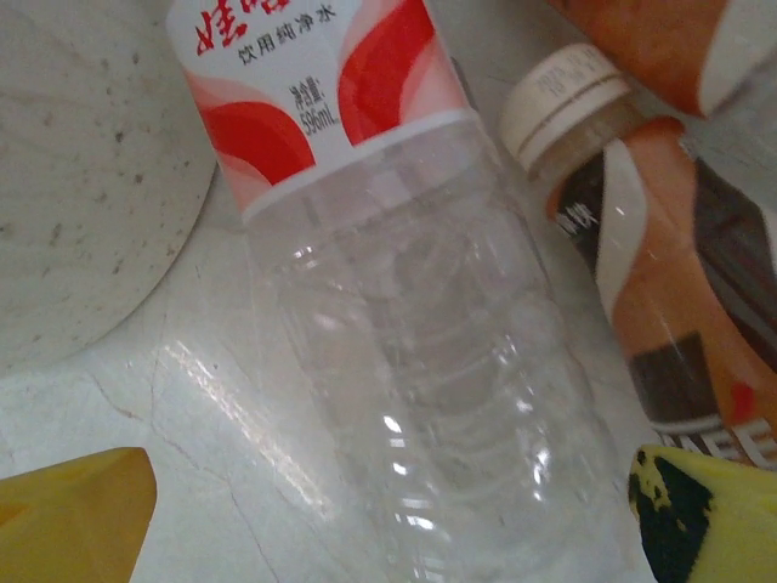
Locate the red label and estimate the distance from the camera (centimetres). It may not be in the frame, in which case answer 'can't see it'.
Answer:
x=391, y=79, 9 cm
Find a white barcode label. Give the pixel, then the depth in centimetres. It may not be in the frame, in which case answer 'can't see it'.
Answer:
can't see it
